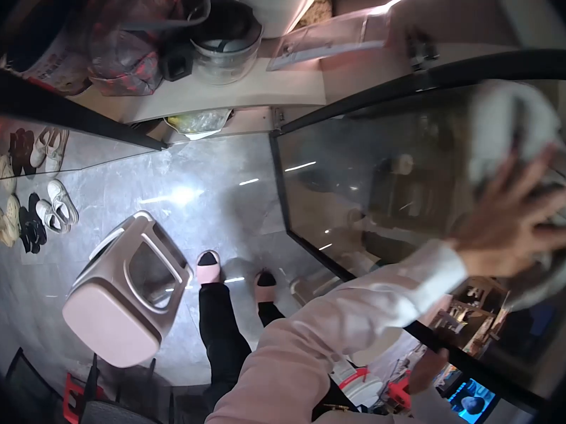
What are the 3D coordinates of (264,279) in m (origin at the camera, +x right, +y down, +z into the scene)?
(-0.081, 0.292, 0.913)

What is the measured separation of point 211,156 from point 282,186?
306 millimetres

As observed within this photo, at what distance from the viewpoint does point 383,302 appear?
0.638 feet

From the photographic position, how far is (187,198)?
30.80 inches

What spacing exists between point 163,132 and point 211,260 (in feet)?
1.763

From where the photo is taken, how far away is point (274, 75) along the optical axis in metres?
0.378

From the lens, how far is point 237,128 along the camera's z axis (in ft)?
2.386

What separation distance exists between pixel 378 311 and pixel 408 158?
1.478ft

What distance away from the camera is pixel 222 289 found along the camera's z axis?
31.65 inches

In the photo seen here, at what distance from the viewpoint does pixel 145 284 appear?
0.761m

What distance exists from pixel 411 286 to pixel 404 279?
0.012 meters

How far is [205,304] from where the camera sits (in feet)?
2.508

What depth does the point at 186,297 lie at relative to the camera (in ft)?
2.762

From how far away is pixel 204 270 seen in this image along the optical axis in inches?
31.56

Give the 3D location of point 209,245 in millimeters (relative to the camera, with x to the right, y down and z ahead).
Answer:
(-298, 137, 842)

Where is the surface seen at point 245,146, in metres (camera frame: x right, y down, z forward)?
(-0.144, -0.254, 0.807)

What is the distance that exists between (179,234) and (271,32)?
0.761 metres

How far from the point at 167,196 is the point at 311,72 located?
0.662 m
